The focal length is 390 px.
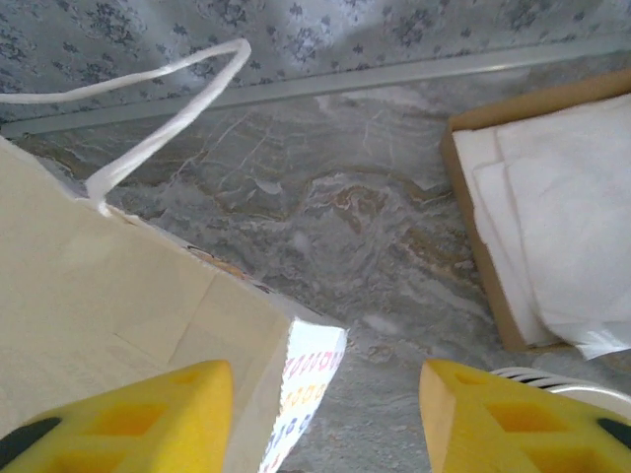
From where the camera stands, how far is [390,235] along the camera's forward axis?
0.381 m

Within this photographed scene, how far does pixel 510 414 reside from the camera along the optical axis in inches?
2.77

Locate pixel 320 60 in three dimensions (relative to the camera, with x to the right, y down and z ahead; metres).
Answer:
(0.001, -0.198, 0.433)

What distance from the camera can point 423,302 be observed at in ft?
1.185

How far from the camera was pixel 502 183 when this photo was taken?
355mm

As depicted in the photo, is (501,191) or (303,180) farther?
(303,180)

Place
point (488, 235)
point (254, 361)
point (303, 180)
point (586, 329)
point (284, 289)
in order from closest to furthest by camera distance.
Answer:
point (254, 361) < point (586, 329) < point (488, 235) < point (284, 289) < point (303, 180)

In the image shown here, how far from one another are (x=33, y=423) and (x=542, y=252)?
1.193ft

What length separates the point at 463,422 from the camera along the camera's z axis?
66mm

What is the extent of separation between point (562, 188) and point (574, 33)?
209mm

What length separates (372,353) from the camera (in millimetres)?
355

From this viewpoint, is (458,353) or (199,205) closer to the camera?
(458,353)

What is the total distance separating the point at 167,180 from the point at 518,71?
40.0 centimetres

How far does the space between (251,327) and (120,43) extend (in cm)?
39.9

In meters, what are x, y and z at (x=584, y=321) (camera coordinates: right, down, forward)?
(0.206, 0.066, 0.298)

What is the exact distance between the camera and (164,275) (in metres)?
0.117

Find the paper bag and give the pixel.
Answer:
[118, 296]

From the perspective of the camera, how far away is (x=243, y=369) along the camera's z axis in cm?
10.8
